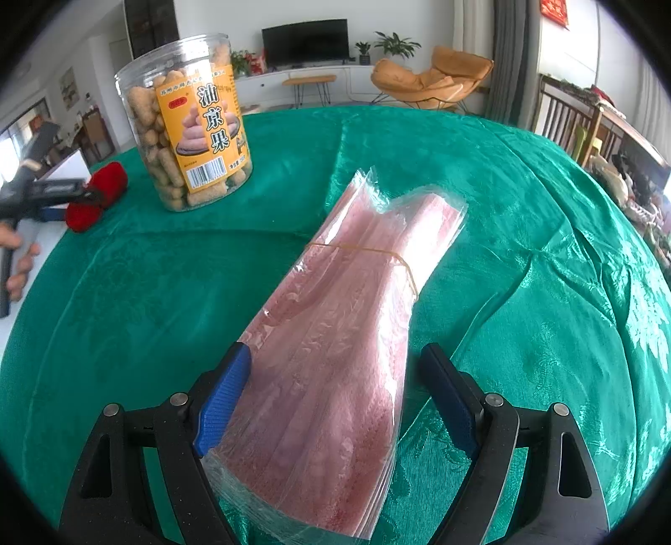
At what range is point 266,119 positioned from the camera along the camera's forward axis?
366 mm

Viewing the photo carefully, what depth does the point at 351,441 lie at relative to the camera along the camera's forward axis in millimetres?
85

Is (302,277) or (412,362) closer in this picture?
(412,362)

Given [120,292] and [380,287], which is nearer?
[380,287]

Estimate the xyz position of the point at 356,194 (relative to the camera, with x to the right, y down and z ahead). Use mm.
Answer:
(17, -59, 175)

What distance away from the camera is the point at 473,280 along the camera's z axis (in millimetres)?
143

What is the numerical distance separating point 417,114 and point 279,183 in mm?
286

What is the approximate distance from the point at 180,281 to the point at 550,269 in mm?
267

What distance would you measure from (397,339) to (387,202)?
11.5 cm

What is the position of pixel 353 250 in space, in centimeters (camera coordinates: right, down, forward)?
(1.2, -1.6, 14.5)

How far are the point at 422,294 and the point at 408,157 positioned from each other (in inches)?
6.79

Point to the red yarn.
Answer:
(115, 182)

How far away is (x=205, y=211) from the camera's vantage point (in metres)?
0.20

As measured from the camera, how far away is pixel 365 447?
3.33 inches

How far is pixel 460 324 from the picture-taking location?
126 mm

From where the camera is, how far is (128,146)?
254.3 centimetres

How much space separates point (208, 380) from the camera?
0.08m

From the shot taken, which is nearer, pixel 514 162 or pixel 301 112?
pixel 514 162
